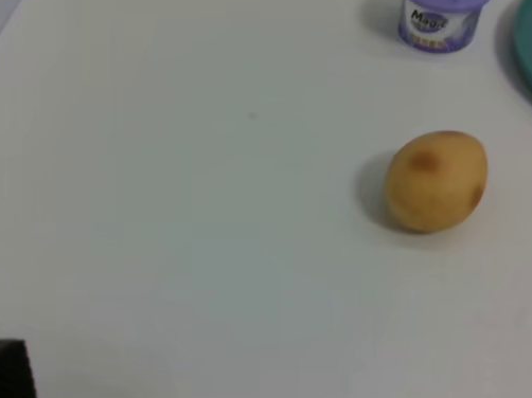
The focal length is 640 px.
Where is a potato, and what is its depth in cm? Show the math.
Position in the image: (435, 183)
Edge pixels: (385, 182), (485, 182)
Size in pixels = 485 - 385 = 100 px
Real size ≈ 5.8 cm
Depth = focal length × real size / size in pixels = 640 × 5.8 / 100 = 37.1 cm
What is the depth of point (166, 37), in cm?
54.2
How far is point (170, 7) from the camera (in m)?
0.57
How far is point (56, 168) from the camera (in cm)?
44.6
